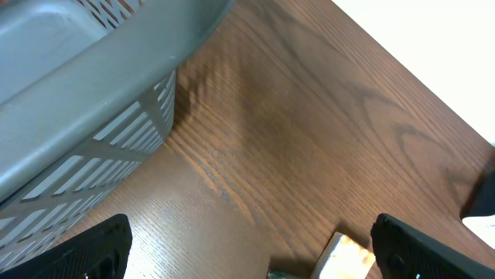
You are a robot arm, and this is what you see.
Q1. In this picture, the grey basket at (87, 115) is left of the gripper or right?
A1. left

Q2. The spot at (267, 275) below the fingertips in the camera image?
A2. yes

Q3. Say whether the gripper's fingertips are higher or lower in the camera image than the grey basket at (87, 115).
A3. lower

